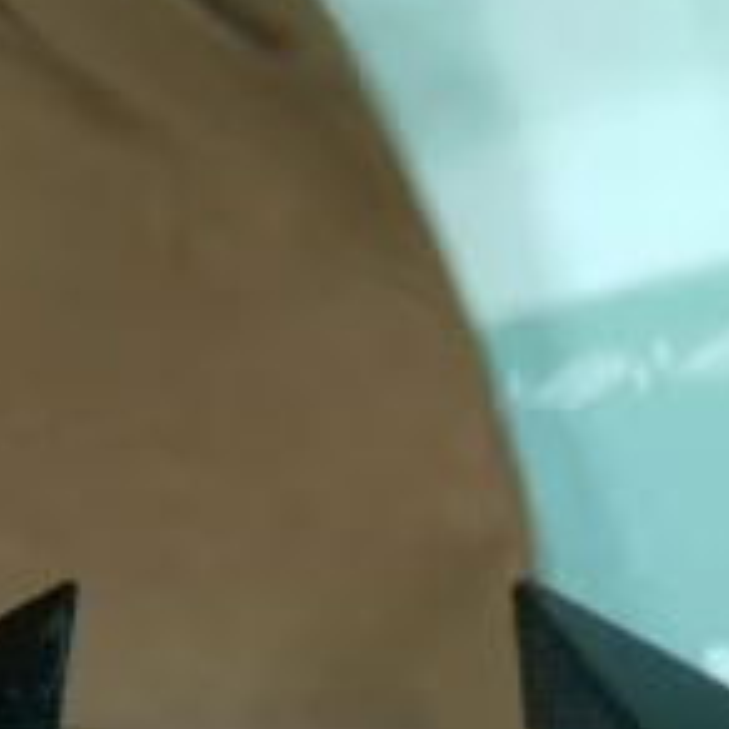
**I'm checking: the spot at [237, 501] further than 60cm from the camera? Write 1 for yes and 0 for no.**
0

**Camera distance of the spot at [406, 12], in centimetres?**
26.4cm

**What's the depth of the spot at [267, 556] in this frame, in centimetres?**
32.0cm

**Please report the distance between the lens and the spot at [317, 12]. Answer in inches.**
10.7in

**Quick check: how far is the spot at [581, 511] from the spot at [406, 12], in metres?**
0.124m

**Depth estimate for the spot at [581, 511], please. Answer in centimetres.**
27.9cm

